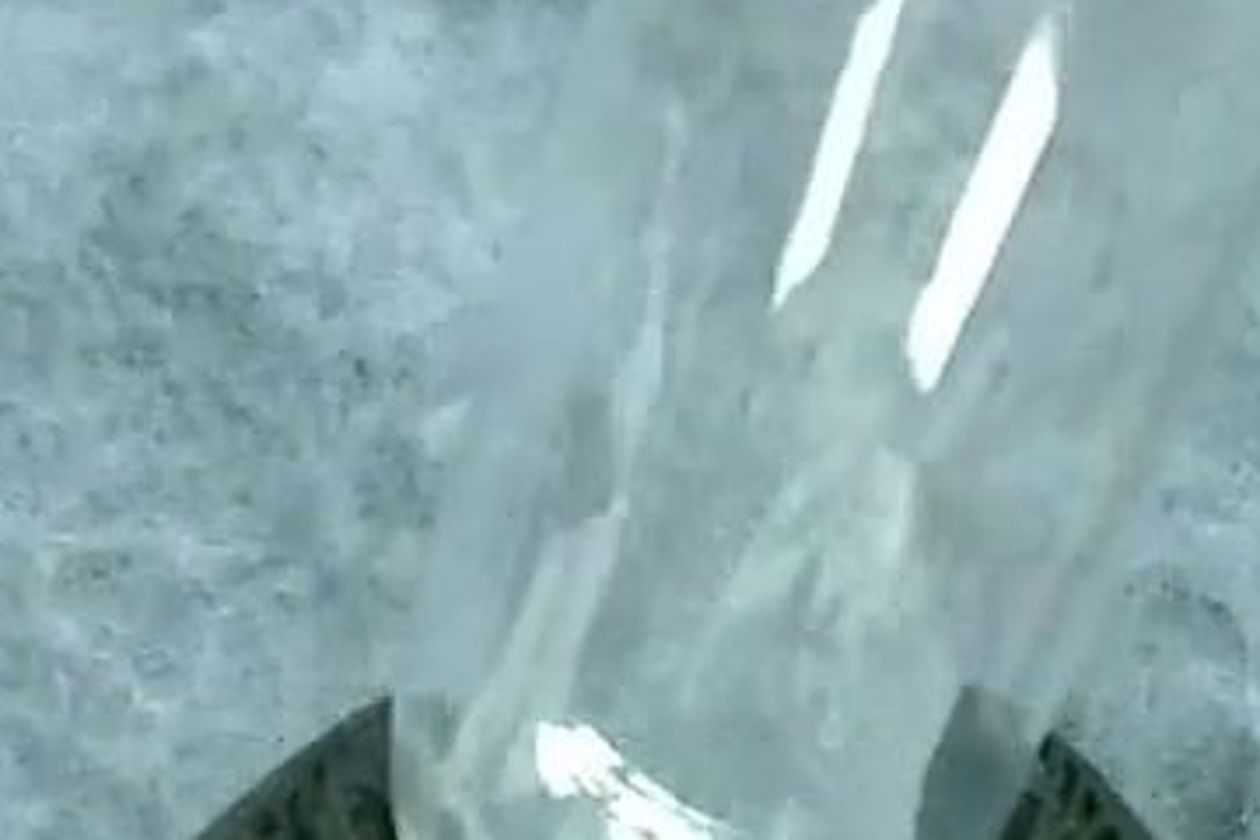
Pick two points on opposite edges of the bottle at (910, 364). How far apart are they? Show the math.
True size ≈ 7.5 cm
Edges: (532, 204), (1147, 465)
Size in the image = √((1147 − 532)² + (465 − 204)²) = 668 px
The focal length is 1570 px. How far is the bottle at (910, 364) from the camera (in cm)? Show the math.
Distance = focal length × true size ÷ size in the image = 1570 × 7.5 ÷ 668 = 17.6 cm
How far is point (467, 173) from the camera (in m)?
0.180
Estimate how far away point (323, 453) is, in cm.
17.4
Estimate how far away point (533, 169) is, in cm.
17.9
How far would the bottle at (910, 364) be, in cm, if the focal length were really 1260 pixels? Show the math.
Distance = focal length × true size ÷ size in the image = 1260 × 7.5 ÷ 668 = 14.1 cm
